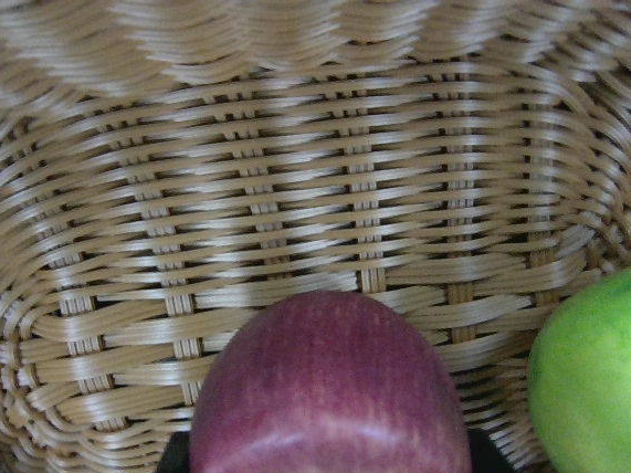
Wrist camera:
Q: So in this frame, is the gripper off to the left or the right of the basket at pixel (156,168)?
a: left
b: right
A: b: right
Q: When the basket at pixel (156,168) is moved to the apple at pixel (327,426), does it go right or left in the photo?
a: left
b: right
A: b: right
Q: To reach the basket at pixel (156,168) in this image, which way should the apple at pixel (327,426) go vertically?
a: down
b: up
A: b: up
